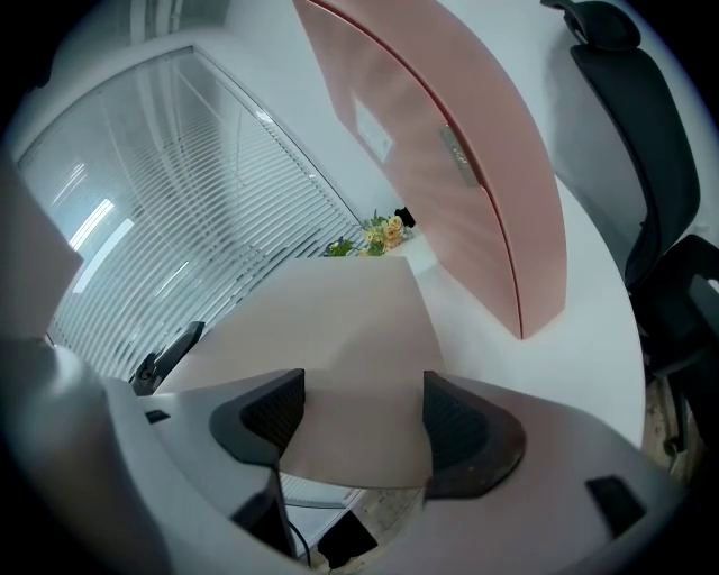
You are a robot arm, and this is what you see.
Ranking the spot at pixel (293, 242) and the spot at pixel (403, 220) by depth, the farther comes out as the spot at pixel (403, 220).
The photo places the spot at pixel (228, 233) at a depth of 16.4 inches.
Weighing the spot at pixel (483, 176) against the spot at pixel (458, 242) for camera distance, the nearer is the spot at pixel (483, 176).
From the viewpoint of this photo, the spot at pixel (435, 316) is 9.0 inches away.
